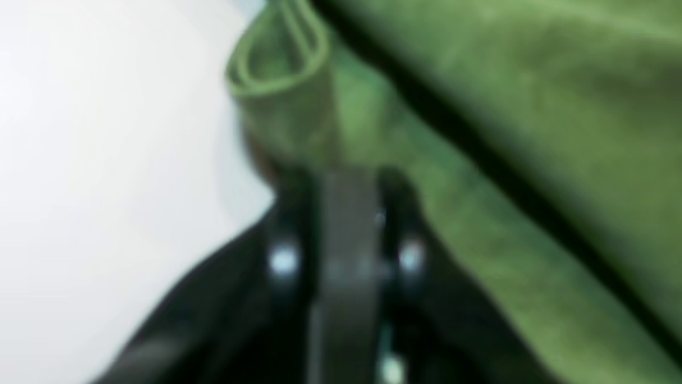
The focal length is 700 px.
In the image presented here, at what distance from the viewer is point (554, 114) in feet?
0.432

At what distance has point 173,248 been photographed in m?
0.112

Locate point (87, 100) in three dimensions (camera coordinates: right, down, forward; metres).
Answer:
(-0.041, -0.015, 0.115)

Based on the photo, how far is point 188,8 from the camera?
0.405 ft

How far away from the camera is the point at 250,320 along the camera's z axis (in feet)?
0.283

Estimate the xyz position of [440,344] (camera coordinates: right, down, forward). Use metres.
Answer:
(0.012, 0.019, 0.084)

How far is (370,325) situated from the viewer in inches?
3.73

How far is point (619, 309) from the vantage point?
137 millimetres

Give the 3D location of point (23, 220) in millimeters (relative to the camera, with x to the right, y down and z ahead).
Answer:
(-49, 5, 107)

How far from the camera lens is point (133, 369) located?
7.3 centimetres

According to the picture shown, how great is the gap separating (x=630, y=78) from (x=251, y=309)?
9.2 cm

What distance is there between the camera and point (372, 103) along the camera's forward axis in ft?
0.433

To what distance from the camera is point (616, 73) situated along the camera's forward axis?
13.7 cm
